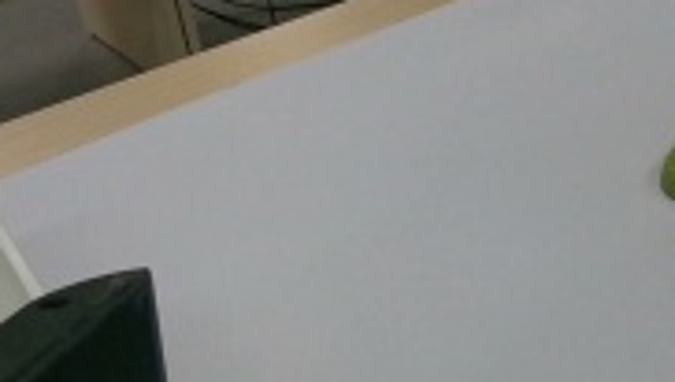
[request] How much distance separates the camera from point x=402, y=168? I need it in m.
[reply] About 0.390 m from the camera.
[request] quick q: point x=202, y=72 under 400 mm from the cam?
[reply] No.
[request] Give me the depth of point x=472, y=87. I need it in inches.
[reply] The camera is 17.6 in from point x=472, y=87.
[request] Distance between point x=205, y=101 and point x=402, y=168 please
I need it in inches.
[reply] About 5.2 in, straight-line.
